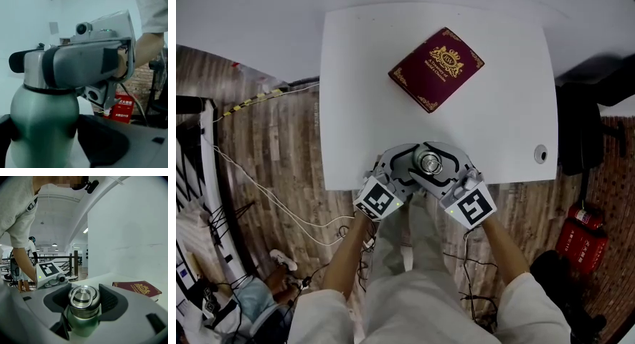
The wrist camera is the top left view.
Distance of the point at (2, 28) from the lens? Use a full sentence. From where the picture was taken, the point at (2, 28) is about 41.8 cm away.
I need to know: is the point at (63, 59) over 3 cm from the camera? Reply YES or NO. YES
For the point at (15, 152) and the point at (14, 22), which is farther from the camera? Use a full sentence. Between the point at (15, 152) and the point at (14, 22), the one lying at greater depth is the point at (14, 22).
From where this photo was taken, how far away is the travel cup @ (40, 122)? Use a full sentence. In this image, the depth of the travel cup @ (40, 122) is roughly 7.6 cm.
